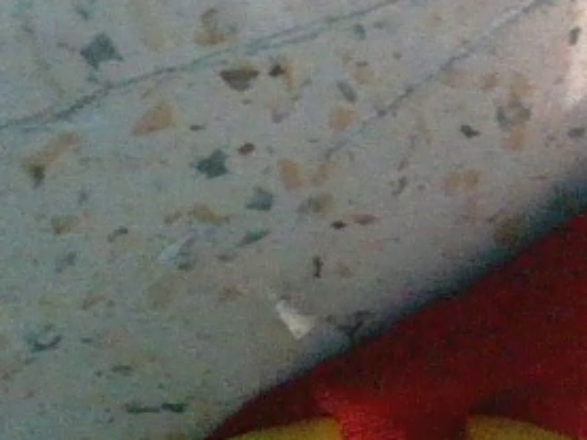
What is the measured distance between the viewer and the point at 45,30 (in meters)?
0.06

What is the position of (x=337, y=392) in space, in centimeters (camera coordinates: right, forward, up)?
(0.5, 8.7, -1.8)

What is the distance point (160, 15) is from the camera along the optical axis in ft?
0.21

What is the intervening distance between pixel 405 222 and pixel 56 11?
1.54 inches

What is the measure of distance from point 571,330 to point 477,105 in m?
0.03

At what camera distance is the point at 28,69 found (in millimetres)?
64

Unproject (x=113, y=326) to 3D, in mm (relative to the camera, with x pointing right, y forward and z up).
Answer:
(-16, 78, -9)

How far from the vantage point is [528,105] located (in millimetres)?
82

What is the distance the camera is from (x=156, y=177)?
72mm

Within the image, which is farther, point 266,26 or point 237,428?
point 237,428

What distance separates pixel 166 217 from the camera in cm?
7.4

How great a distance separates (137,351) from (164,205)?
0.61 inches

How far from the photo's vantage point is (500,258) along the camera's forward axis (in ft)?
0.30

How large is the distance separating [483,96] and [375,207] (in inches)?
0.60

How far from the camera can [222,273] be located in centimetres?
7.9

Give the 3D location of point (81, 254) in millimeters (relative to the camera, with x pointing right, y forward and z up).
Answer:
(-18, 73, -3)

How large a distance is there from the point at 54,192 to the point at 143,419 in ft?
0.09

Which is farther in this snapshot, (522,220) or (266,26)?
(522,220)

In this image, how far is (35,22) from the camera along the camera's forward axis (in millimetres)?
62

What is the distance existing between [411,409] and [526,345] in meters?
0.01
